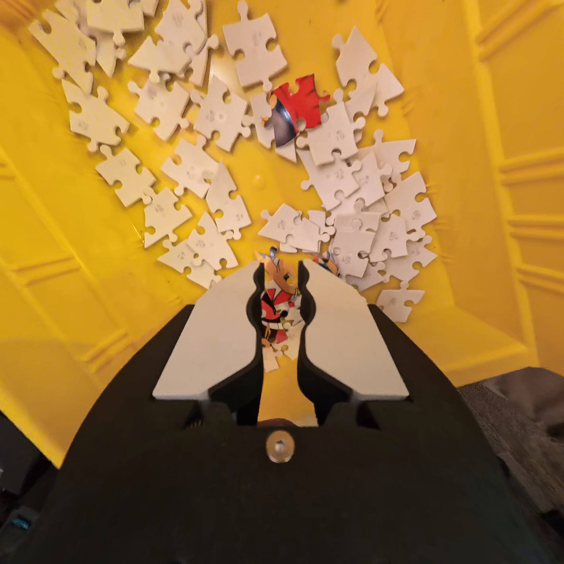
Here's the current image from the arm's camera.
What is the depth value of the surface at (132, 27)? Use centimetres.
Roughly 12.5 cm.

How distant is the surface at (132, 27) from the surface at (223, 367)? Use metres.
Roughly 0.180 m.

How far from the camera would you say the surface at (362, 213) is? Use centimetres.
Roughly 14.6 cm.

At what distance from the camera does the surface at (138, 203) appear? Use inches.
Roughly 6.2 in.

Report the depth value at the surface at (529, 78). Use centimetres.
Roughly 7.7 cm.

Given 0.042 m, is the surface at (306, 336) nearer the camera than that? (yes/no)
No.

